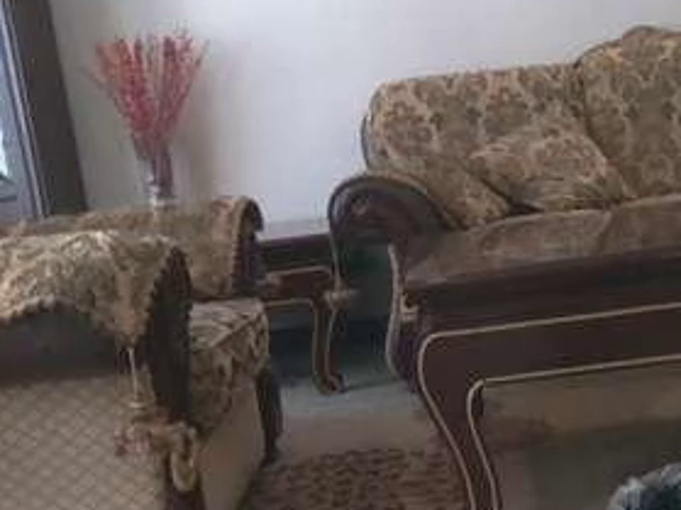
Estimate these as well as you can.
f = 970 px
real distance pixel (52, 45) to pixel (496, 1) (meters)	1.656
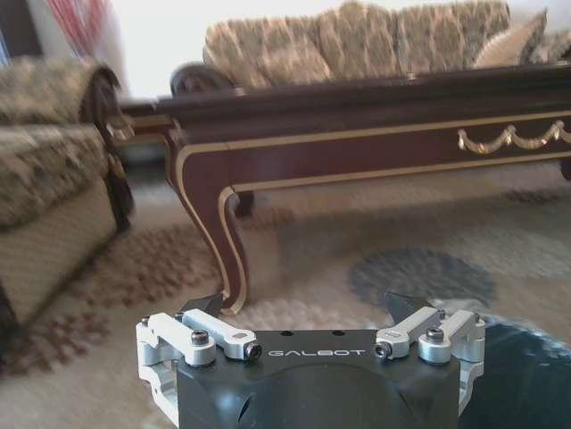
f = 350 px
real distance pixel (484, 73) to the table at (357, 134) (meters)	0.266
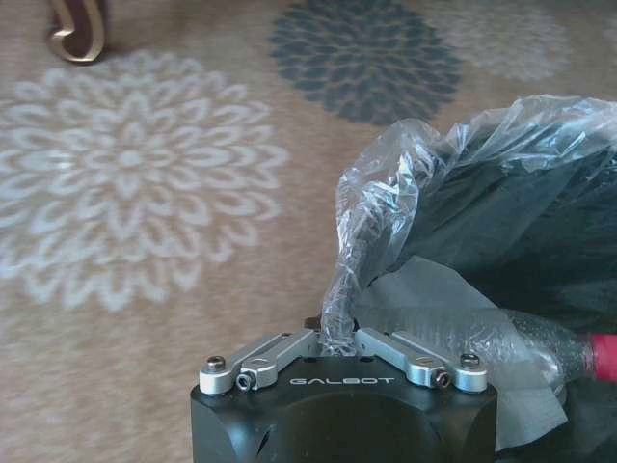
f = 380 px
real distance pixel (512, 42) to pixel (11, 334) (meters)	1.010
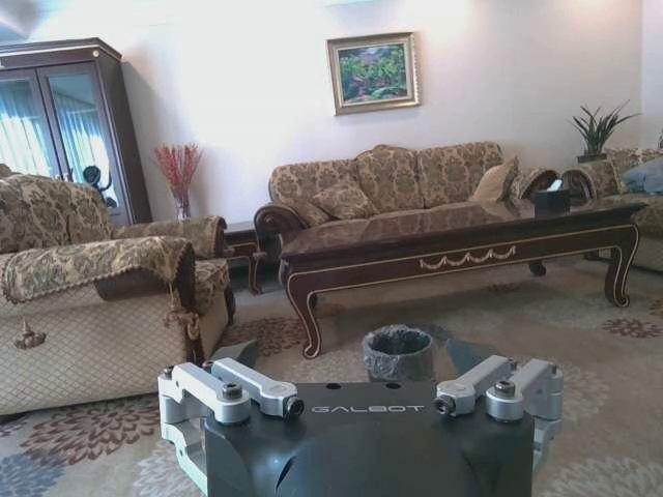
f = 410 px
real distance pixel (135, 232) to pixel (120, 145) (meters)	1.417
